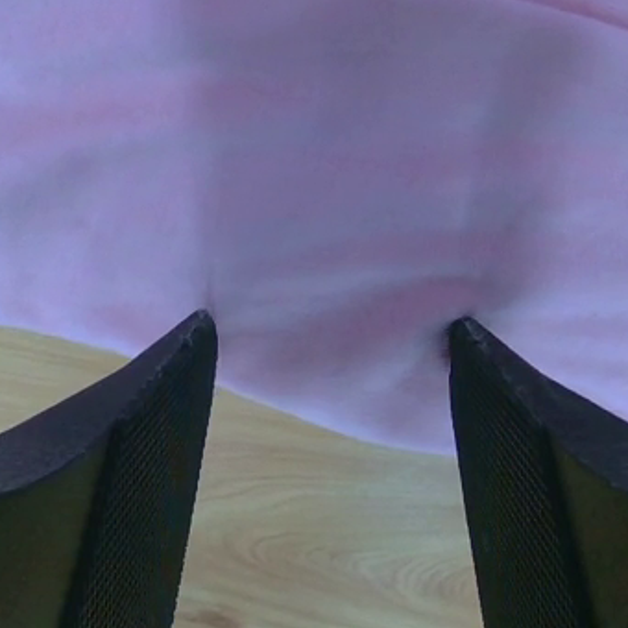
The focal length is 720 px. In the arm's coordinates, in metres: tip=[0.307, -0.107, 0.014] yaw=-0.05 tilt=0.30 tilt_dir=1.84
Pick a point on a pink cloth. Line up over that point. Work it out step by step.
Pink cloth: pixel (346, 71)
Going straight down, the gripper lands at: (331, 332)
Gap right in the picture ≈ 0.002 m
Gap up in the picture ≈ 0.056 m
Picture right, in the arm's axes = (cos(yaw), sin(yaw)) = (cos(-0.05), sin(-0.05)) = (0.999, -0.050)
Picture up, in the arm's axes = (-sin(yaw), cos(yaw)) = (0.050, 0.999)
Move = gap right × picture right + gap up × picture up = 0.002 × (0.999, -0.050) + 0.056 × (0.050, 0.999) = (0.005, 0.056) m
Goal = tip + move = (0.307, -0.107) + (0.005, 0.056) = (0.312, -0.051) m
Length of the move = √(0.005² + 0.056²) = 0.056 m
Lined up before moving (within 0.02 m)? 0.056 ≥ 0.02, so no
